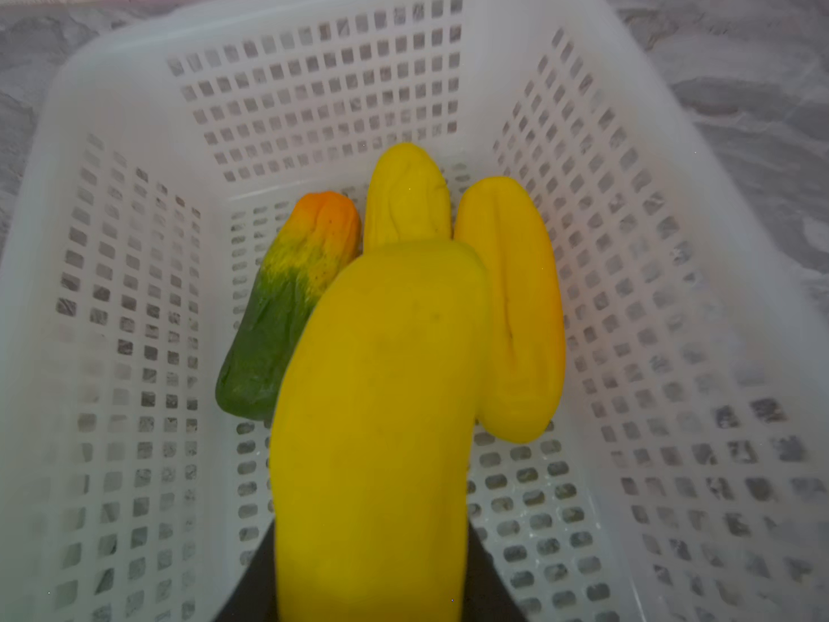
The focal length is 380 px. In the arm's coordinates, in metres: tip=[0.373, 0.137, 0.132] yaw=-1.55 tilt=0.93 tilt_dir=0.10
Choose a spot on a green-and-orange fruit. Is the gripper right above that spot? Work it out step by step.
Green-and-orange fruit: pixel (288, 320)
Spot straight below the gripper: (365, 491)
Gap right in the image: about -0.047 m
Gap up in the image: about 0.069 m
Image right, in the arm's axes = (cos(yaw), sin(yaw)) = (cos(-1.55), sin(-1.55)) = (0.021, -1.000)
Image up, in the arm's axes = (-sin(yaw), cos(yaw)) = (1.000, 0.021)
Move = gap right * image right + gap up * image up = -0.047 * (0.021, -1.000) + 0.069 * (1.000, 0.021) = (0.068, 0.048) m
Target = tip + move = (0.373, 0.137) + (0.068, 0.048) = (0.441, 0.185) m
Length of the move = sqrt(0.068^2 + 0.048^2) = 0.083 m
Lined up (within 0.02 m)? 0.083 >= 0.02, so no
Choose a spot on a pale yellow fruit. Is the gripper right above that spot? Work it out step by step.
Pale yellow fruit: pixel (405, 196)
Spot straight below the gripper: (365, 491)
Gap right in the image: about 0.015 m
Gap up in the image: about 0.128 m
Image right, in the arm's axes = (cos(yaw), sin(yaw)) = (cos(-1.55), sin(-1.55)) = (0.021, -1.000)
Image up, in the arm's axes = (-sin(yaw), cos(yaw)) = (1.000, 0.021)
Move = gap right * image right + gap up * image up = 0.015 * (0.021, -1.000) + 0.128 * (1.000, 0.021) = (0.128, -0.012) m
Target = tip + move = (0.373, 0.137) + (0.128, -0.012) = (0.501, 0.125) m
Length of the move = sqrt(0.128^2 + (-0.012)^2) = 0.129 m
Lined up (within 0.02 m)? 0.129 >= 0.02, so no
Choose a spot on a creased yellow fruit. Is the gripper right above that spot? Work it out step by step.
Creased yellow fruit: pixel (511, 307)
Spot straight below the gripper: (365, 491)
Gap right in the image: about 0.060 m
Gap up in the image: about 0.067 m
Image right, in the arm's axes = (cos(yaw), sin(yaw)) = (cos(-1.55), sin(-1.55)) = (0.021, -1.000)
Image up, in the arm's axes = (-sin(yaw), cos(yaw)) = (1.000, 0.021)
Move = gap right * image right + gap up * image up = 0.060 * (0.021, -1.000) + 0.067 * (1.000, 0.021) = (0.068, -0.059) m
Target = tip + move = (0.373, 0.137) + (0.068, -0.059) = (0.441, 0.078) m
Length of the move = sqrt(0.068^2 + (-0.059)^2) = 0.090 m
Lined up (within 0.02 m)? 0.090 >= 0.02, so no
